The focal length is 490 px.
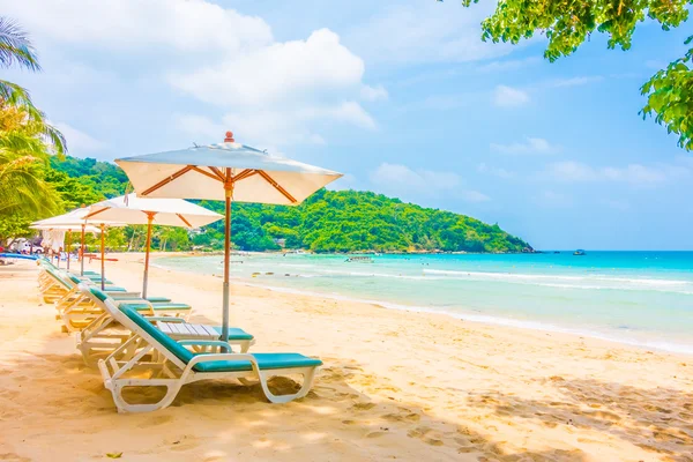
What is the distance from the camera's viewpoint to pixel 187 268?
42.7 m

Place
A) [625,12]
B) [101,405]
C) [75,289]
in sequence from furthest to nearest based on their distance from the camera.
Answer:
1. [75,289]
2. [625,12]
3. [101,405]

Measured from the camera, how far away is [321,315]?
1084cm

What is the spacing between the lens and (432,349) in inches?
270

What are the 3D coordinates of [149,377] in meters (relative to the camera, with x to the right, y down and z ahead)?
(-1.68, 1.24, 4.17)

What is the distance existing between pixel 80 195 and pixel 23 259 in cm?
562

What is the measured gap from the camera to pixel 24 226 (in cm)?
2497

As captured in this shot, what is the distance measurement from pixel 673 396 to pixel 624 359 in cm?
242

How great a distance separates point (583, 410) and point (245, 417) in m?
2.85

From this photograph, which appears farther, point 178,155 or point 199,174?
point 199,174

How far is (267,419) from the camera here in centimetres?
332

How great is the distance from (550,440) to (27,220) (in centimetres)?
2633

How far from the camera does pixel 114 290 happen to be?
9.08 meters

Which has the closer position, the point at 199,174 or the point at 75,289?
the point at 199,174

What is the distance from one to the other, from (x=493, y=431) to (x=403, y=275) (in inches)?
1259

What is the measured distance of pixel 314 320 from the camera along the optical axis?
9.48 m

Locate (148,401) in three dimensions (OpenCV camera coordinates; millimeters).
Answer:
(-1428, 1228, 3531)

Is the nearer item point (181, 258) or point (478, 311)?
point (478, 311)

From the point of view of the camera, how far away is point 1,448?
8.57 feet

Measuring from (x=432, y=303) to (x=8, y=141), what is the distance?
1535 centimetres

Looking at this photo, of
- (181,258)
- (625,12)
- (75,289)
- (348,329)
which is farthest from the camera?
(181,258)

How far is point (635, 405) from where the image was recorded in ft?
14.7

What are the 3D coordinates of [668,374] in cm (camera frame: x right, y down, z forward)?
(415, 186, 632)
